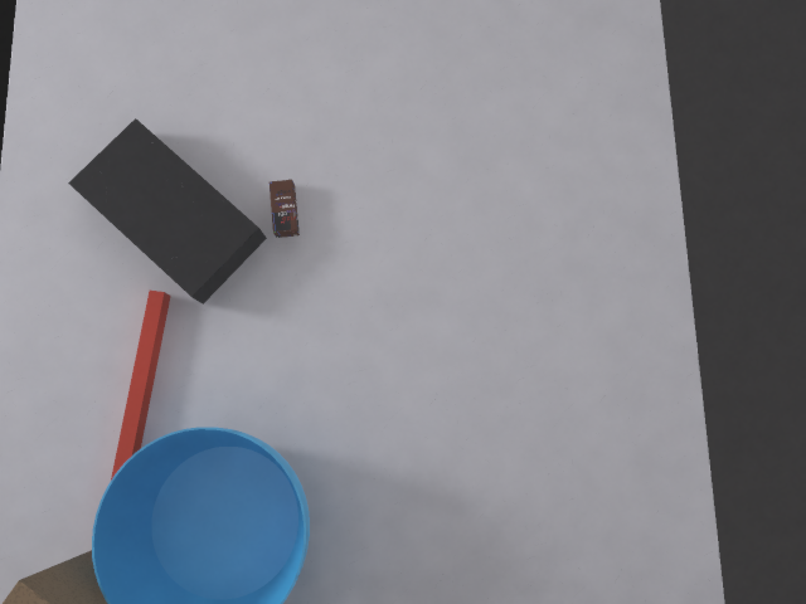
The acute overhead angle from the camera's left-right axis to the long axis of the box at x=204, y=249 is 42°.
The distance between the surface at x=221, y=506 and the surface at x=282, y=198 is 0.30 m.
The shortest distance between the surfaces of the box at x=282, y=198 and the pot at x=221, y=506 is 0.19 m.
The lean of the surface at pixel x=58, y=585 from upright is 0°.
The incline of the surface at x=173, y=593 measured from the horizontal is 65°.
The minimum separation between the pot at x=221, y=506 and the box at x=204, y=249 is 0.12 m.
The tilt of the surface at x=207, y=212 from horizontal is 0°.
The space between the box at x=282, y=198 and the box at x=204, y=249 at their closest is 0.01 m.
